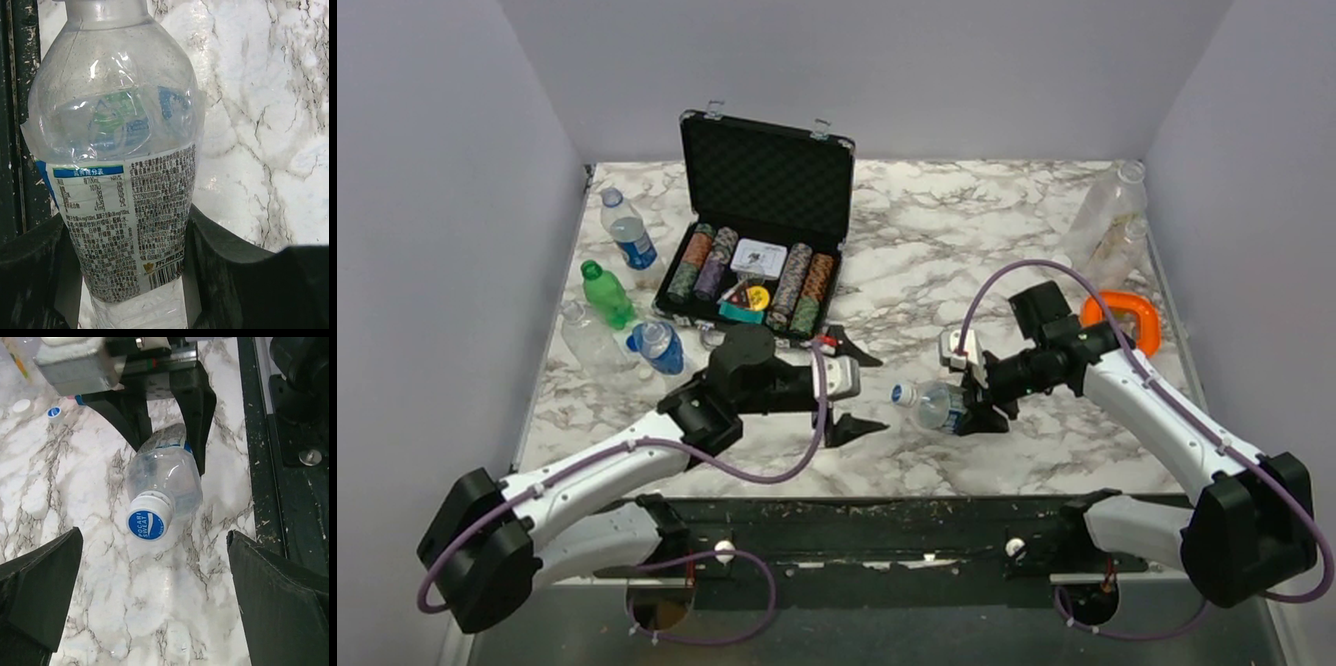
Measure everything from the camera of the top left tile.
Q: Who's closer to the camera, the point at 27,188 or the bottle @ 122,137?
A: the bottle @ 122,137
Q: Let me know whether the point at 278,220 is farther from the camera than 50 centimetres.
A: no
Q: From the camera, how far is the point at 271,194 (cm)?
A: roughly 23.9 centimetres
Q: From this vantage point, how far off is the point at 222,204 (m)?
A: roughly 0.240 metres
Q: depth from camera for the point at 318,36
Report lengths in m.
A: roughly 0.233 metres
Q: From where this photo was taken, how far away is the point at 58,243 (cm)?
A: roughly 8.5 centimetres
